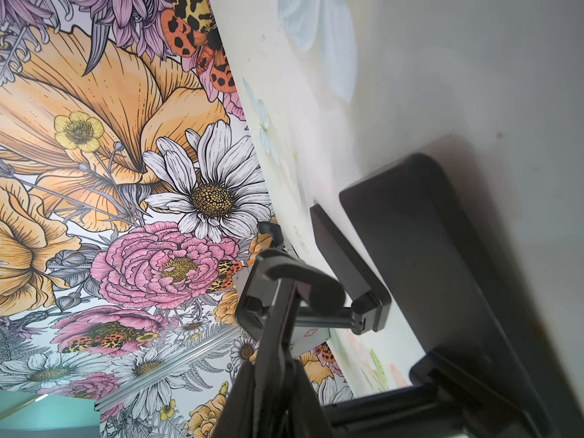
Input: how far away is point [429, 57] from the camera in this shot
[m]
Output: 0.087
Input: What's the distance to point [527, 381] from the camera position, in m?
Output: 0.089
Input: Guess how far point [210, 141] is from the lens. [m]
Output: 0.448
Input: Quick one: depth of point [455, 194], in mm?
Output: 95
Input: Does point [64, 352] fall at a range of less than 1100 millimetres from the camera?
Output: yes
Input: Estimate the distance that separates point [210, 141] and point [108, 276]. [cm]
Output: 38.3
